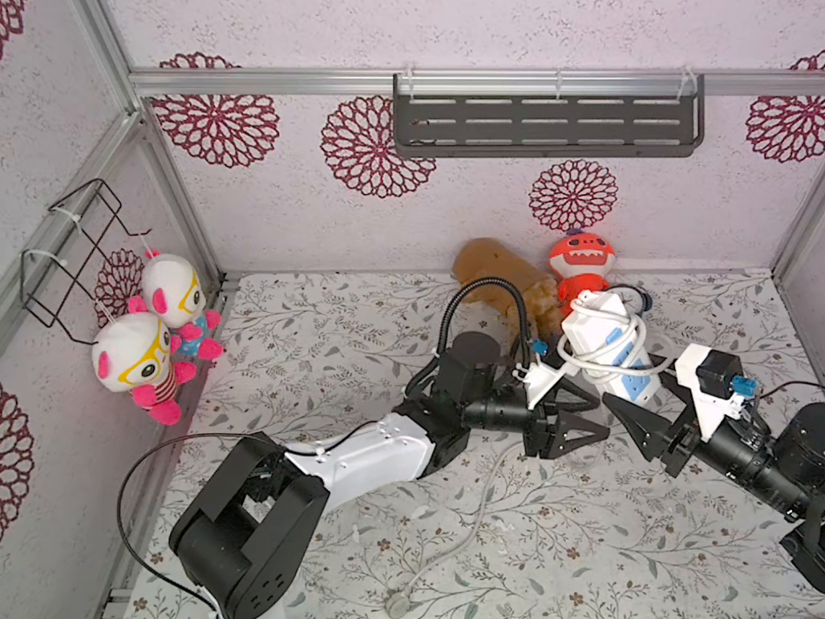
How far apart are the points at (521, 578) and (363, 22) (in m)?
0.850
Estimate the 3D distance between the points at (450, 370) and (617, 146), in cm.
52.0
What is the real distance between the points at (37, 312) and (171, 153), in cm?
44.5
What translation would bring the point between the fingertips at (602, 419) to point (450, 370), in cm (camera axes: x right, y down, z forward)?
-19.1, -7.0, -9.6
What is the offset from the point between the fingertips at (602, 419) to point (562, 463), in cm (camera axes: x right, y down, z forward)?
-2.0, 10.1, 20.5
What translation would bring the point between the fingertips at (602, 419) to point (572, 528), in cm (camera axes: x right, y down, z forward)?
-1.5, 18.5, 13.8
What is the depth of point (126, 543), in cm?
47.2
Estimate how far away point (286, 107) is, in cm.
99.7
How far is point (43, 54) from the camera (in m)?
0.784
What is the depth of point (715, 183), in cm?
112.8
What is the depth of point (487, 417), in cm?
72.5
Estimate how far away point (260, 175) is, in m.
1.098
